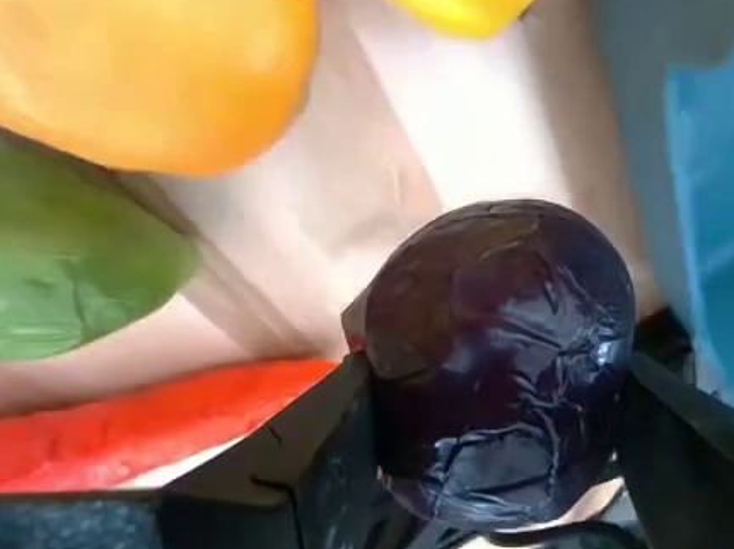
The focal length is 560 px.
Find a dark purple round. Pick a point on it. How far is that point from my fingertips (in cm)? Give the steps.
Where the fingertips would meet: at (496, 378), depth ≈ 10.9 cm
Dark purple round: at (495, 358), depth ≈ 8.7 cm
Ahead = object depth - fingertip depth = 8.7 - 10.9 = -2.2 cm
Right of the fingertips ≈ -0.2 cm
Down from the fingertips ≈ -0.7 cm
Straight-line distance = √(ahead² + right² + down²) = √((-2.2)² + (-0.2)² + (-0.7)²) = 2.3 cm
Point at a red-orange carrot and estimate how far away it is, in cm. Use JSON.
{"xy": [60, 444], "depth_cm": 17.1}
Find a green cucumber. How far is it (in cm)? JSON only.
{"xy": [9, 273], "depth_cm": 11.9}
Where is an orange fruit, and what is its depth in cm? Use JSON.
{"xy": [111, 60], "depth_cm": 9.0}
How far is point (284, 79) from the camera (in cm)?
11.1
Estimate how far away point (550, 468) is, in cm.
9.1
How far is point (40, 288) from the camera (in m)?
0.12
